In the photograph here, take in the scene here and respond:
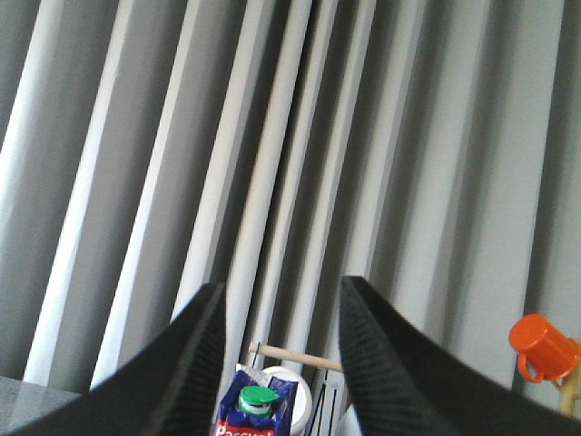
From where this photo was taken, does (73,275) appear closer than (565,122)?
Yes

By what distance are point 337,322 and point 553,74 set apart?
2.047 ft

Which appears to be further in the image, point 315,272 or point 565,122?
point 565,122

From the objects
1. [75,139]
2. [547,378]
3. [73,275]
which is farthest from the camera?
[75,139]

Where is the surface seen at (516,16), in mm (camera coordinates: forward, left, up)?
(885, -444, 357)

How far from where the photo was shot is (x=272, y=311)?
2.691ft

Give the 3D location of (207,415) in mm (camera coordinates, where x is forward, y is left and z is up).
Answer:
(94, 18, -46)

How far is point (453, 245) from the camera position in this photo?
0.872m

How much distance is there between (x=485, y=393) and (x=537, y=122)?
91.2 cm

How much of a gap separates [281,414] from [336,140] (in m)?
0.545

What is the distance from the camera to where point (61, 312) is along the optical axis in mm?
791

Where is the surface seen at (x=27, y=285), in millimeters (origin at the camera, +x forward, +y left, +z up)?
(837, 490, -164)

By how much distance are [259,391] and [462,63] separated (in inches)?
28.08

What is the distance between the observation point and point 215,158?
2.744ft

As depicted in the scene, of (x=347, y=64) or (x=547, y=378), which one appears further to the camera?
(x=347, y=64)

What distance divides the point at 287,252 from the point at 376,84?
1.210ft

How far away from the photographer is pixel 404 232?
0.856 meters

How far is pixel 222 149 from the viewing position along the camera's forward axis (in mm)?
833

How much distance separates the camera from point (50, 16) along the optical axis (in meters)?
0.814

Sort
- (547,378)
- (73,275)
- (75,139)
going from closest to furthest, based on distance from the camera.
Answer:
(547,378), (73,275), (75,139)

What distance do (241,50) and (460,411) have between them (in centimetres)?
84.8

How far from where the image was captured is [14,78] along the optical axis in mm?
855

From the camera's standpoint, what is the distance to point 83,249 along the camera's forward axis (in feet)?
2.657
